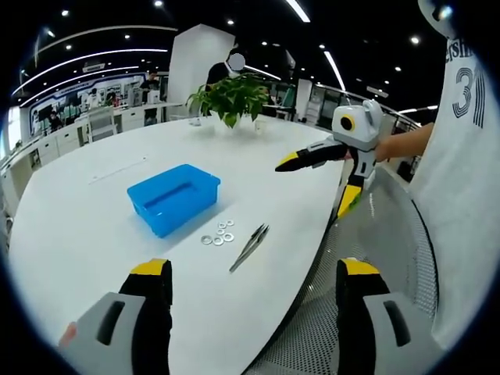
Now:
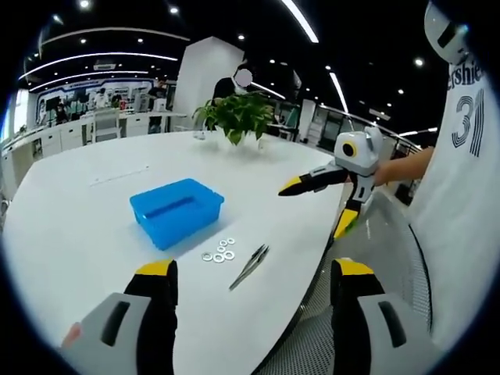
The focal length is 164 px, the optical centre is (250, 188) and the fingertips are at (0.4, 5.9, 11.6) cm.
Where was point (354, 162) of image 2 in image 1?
[353, 137]
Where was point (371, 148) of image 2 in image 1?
[370, 121]
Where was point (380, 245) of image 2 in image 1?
[383, 222]
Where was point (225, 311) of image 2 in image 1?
[226, 294]
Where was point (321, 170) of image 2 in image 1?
[319, 145]
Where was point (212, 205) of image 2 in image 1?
[209, 188]
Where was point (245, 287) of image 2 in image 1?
[245, 268]
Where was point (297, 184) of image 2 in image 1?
[294, 159]
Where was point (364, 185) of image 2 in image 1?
[365, 160]
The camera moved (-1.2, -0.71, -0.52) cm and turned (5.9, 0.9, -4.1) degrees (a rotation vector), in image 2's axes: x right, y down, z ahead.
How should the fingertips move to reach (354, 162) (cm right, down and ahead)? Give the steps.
In image 1: (353, 137)
Lens distortion: too large to triangulate
Depth ≈ 22.8 cm
Right of the camera ≈ 16.9 cm
Down from the camera ≈ -4.3 cm
From the fingertips = (right, down, depth) - fingertips = (16.9, -4.3, 22.8) - (0.4, 5.9, 11.6) = (16.5, -10.2, 11.2) cm
If I closed now, would that point be between the fingertips? no
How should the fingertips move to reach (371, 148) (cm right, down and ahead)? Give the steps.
In image 1: (370, 121)
Lens distortion: too large to triangulate
Depth ≈ 21.0 cm
Right of the camera ≈ 19.8 cm
Down from the camera ≈ -6.7 cm
From the fingertips = (right, down, depth) - fingertips = (19.8, -6.7, 21.0) - (0.4, 5.9, 11.6) = (19.4, -12.6, 9.4) cm
If I closed now, would that point be between the fingertips? no
